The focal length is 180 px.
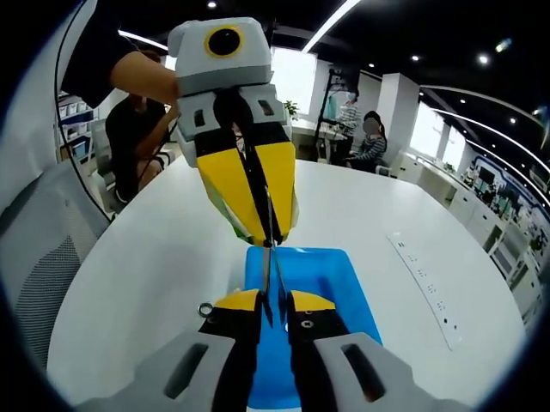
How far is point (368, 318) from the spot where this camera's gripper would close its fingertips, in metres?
0.097

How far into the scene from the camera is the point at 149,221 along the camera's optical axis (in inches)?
10.72

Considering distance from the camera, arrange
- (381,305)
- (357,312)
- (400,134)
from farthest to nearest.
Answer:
(400,134) → (381,305) → (357,312)

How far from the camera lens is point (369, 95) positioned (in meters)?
3.399

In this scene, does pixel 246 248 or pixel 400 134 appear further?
pixel 400 134

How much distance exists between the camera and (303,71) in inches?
128.18

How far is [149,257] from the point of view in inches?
8.28

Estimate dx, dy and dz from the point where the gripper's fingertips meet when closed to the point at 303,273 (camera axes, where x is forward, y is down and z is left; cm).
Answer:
(9.7, 2.1, -3.2)

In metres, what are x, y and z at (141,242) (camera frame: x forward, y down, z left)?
(0.227, 0.052, 0.212)

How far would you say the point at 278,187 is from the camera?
7.9cm

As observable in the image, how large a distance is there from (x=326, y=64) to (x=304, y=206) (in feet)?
15.005

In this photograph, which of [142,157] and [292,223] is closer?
[292,223]

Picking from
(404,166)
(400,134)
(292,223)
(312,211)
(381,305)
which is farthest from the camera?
(400,134)

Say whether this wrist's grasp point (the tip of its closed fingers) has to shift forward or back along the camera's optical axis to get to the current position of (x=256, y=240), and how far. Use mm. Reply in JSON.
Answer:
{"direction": "back", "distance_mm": 56}

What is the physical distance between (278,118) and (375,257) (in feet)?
0.945

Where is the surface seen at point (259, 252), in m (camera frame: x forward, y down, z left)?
(0.196, 0.048, 0.017)

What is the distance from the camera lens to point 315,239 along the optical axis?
0.998 feet

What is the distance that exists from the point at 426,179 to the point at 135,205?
3.156m

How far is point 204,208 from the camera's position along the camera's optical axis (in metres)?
0.333

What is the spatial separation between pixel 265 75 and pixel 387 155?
229.2cm

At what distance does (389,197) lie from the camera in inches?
20.96

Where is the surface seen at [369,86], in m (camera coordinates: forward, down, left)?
(3.280, -3.057, -2.309)

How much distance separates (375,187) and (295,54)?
4.245m

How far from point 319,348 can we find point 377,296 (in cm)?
22.1

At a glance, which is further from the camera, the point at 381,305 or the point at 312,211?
the point at 312,211

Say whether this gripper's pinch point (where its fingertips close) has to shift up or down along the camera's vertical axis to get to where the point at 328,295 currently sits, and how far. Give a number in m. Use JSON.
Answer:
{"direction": "down", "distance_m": 0.048}

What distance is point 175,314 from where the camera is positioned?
154 millimetres
